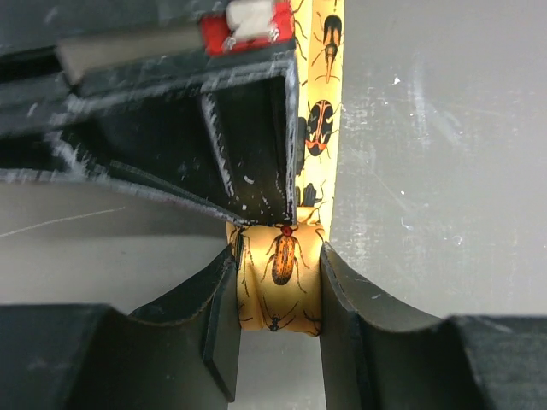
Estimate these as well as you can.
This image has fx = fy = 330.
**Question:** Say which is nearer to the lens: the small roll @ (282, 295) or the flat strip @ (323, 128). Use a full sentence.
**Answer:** Out of the small roll @ (282, 295) and the flat strip @ (323, 128), closest to the camera is the small roll.

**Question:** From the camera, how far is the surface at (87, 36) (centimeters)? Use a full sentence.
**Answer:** The distance between the lens and the surface at (87, 36) is 6.4 cm.

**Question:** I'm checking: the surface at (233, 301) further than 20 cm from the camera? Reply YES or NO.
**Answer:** NO.

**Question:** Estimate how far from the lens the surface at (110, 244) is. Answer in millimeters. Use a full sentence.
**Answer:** The camera sees the surface at (110, 244) at a depth of 149 mm.

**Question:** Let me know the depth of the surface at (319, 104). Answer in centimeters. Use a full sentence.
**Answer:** The distance from the camera to the surface at (319, 104) is 15.2 cm.

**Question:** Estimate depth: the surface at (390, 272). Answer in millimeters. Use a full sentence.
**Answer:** The surface at (390, 272) has a depth from the camera of 162 mm.

